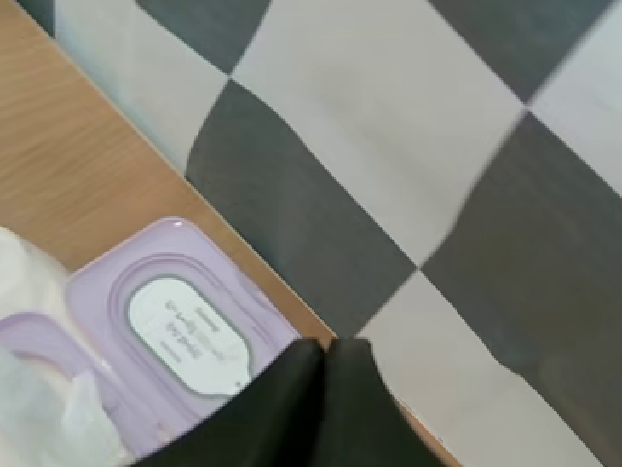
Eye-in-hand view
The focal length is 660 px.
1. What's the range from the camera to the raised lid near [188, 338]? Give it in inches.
11.9 inches
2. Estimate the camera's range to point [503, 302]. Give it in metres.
0.311 metres
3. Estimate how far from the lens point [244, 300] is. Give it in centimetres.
31.5 centimetres
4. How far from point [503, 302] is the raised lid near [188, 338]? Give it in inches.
5.7 inches
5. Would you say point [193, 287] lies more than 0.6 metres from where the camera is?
no
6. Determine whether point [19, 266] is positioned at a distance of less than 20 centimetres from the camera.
no
